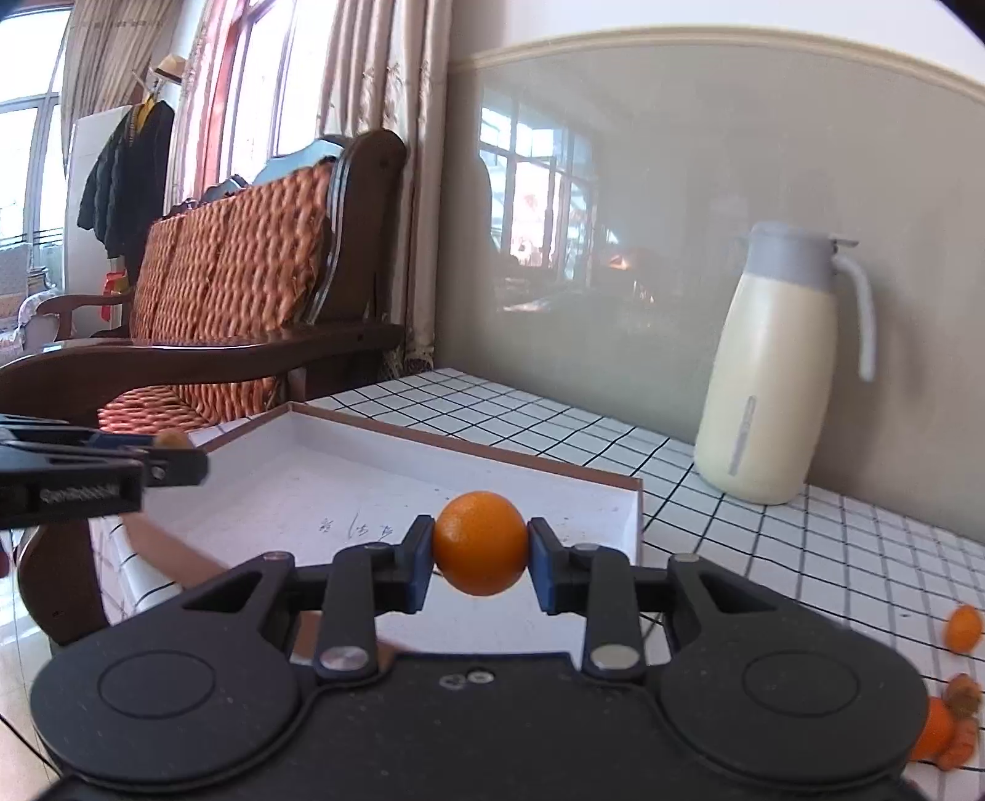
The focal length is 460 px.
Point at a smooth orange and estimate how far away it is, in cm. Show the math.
Location: (480, 532)
Endpoints: (480, 491), (480, 595)
Apparent span = 595 - 491 = 104 px
Real span ~ 3.0 cm
Depth = focal length * real span / apparent span = 460 * 3.0 / 104 = 13.3 cm
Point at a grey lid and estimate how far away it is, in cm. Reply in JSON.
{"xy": [792, 254], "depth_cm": 33.6}
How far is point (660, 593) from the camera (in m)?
0.09
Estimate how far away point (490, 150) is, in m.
0.67
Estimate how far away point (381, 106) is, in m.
0.70
